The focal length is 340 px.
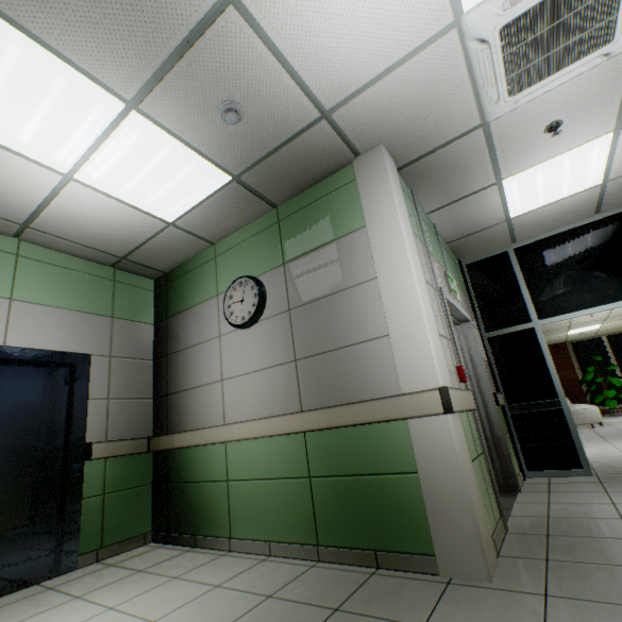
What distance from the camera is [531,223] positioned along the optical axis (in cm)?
482

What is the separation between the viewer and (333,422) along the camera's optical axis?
8.98ft

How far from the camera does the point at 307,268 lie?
129 inches

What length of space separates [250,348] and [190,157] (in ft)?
6.00

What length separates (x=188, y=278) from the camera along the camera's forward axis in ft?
14.3

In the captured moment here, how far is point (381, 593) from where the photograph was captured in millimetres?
1996

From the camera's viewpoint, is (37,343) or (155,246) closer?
(37,343)

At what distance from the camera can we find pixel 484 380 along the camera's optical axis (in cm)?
437

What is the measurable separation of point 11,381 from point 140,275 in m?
1.94

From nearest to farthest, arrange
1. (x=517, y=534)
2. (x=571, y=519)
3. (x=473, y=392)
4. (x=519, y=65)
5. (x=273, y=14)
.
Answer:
(x=273, y=14), (x=519, y=65), (x=517, y=534), (x=571, y=519), (x=473, y=392)

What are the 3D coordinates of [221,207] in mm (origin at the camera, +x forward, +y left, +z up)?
(3569, 938, 1070)

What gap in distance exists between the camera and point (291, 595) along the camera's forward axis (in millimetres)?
2098

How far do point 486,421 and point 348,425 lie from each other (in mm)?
2498

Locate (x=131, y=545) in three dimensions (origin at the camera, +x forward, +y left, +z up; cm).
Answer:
(354, 195, -255)

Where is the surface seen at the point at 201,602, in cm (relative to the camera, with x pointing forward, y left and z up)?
(215, 72, -192)

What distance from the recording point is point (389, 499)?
242 cm

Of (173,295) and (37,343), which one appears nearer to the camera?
(37,343)

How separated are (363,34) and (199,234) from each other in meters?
2.53

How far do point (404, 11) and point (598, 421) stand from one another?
12303 mm

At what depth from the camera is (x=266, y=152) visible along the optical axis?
9.76ft

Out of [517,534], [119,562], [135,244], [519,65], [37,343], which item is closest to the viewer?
[519,65]

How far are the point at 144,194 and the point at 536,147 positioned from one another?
3.79 m
